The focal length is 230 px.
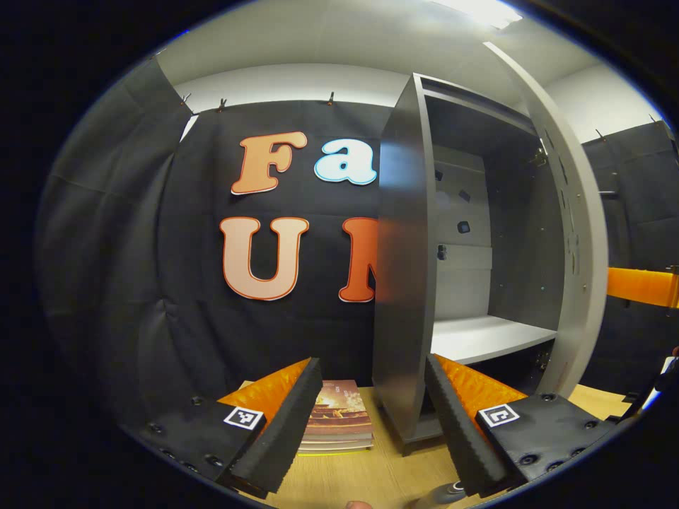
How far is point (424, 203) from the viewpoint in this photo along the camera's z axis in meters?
0.30

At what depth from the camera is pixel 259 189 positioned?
2.482ft

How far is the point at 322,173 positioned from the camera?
787mm

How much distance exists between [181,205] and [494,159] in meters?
1.14

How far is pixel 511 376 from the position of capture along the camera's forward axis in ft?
1.31

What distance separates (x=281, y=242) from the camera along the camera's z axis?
0.74 m

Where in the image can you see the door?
(580,234)

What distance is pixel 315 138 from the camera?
810mm

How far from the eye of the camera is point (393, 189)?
475 mm

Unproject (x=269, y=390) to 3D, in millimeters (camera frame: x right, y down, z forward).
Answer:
(-41, 83, 99)

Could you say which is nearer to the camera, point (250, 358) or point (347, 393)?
point (347, 393)

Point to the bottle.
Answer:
[445,493]

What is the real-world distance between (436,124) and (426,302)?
1.724 feet

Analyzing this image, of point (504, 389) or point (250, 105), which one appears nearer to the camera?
point (504, 389)

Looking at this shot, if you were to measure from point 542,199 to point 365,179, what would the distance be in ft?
1.99

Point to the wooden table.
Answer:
[356,481]

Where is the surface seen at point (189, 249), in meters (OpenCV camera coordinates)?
(-0.555, -0.024, 0.699)

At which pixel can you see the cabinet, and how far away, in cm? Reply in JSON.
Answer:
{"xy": [404, 282], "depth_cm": 38.0}

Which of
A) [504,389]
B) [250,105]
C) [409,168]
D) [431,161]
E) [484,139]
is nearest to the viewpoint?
[504,389]

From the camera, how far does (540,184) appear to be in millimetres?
384

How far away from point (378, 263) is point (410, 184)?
10.91 inches
